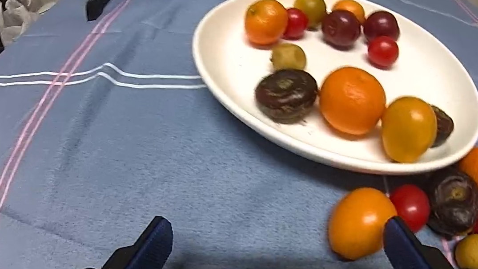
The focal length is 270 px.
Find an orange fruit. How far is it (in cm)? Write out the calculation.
Pixel: (351, 96)
Endpoints: (321, 85), (381, 115)
Size in pixels = √((381 - 321)² + (115 - 85)²) = 67 px
Real size ≈ 4.2 cm
Depth = focal length · real size / size in pixels = 270 · 4.2 / 67 = 16.9 cm
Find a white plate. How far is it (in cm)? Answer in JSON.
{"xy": [427, 72], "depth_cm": 25.0}
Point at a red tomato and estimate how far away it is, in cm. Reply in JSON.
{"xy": [410, 202], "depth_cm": 13.8}
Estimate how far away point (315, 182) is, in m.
0.17
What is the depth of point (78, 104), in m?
0.18
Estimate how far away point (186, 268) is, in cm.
12.5
